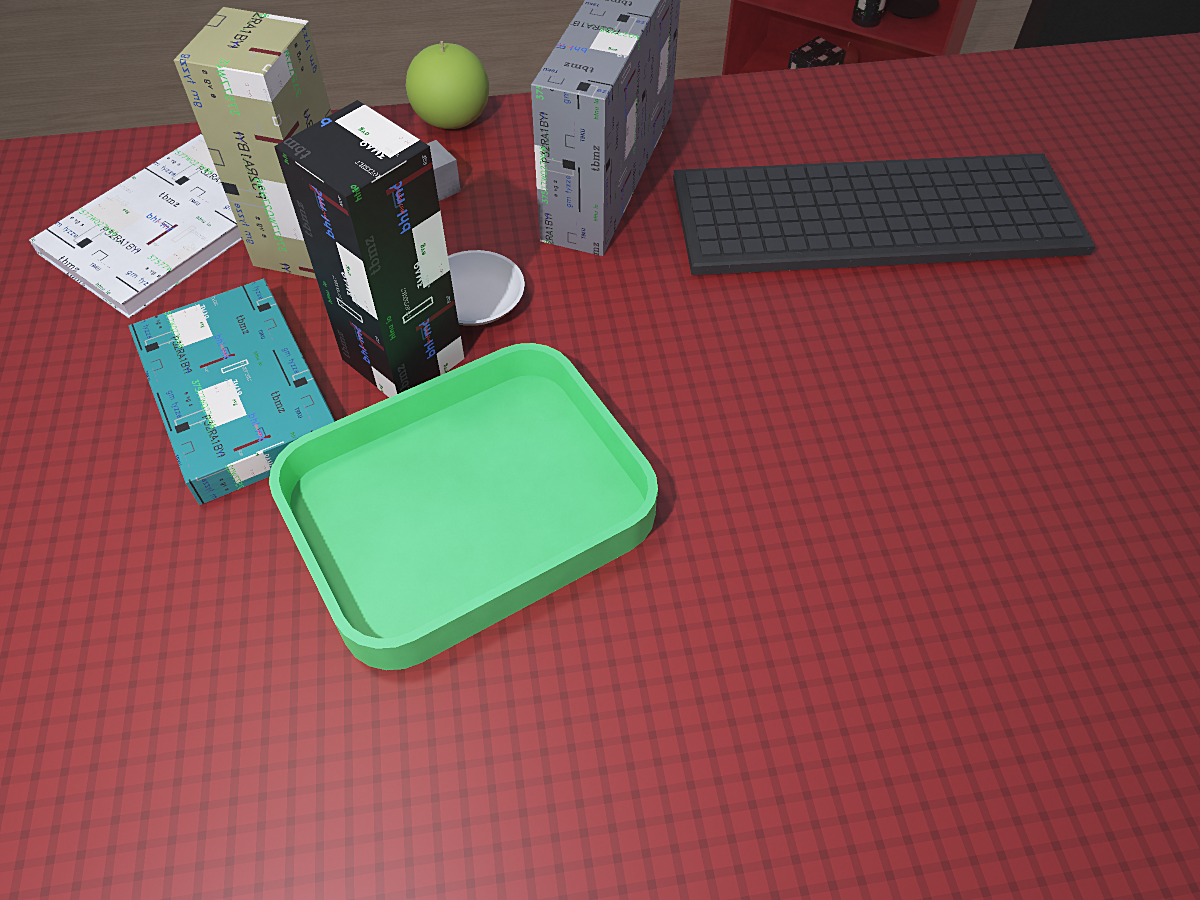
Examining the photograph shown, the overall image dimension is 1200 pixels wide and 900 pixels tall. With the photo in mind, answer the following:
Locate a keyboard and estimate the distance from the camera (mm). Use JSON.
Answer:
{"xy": [876, 214], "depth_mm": 858}

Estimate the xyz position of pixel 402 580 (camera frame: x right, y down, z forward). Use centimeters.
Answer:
(-13.5, 8.9, 65.5)

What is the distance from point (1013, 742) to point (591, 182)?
51.7 centimetres

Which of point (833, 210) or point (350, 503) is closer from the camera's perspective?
point (350, 503)

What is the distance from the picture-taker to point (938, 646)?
24.92 inches

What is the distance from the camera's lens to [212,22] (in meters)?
0.704

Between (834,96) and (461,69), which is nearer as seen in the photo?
(461,69)

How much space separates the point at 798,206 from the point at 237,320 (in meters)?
0.493

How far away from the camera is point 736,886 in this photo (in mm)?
546

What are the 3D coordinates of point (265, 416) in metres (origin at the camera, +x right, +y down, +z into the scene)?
(-0.246, -0.025, 0.703)

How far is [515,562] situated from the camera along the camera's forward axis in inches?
26.14

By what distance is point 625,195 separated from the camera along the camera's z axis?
869 mm

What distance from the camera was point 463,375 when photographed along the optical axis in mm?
726

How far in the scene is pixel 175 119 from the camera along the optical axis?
7.972 ft

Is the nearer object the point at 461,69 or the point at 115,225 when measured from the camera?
the point at 115,225

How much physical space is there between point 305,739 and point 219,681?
72 mm

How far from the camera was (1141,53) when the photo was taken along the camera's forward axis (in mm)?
1040

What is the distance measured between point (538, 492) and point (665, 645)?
0.484ft
